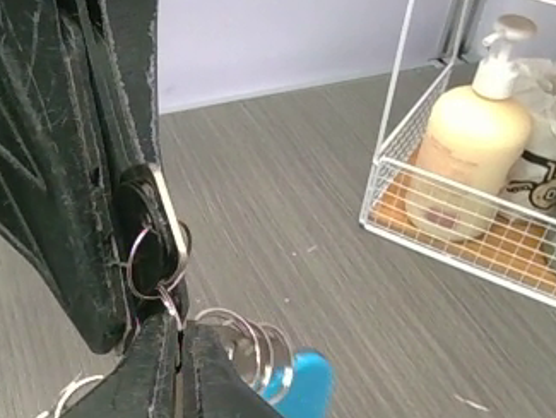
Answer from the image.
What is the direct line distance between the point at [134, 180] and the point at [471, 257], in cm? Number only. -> 51.0
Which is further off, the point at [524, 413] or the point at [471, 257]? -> point at [471, 257]
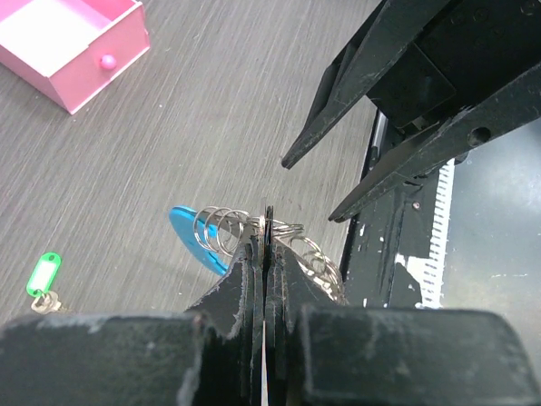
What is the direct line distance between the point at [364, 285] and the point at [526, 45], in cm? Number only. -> 33.9
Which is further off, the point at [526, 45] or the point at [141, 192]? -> point at [141, 192]
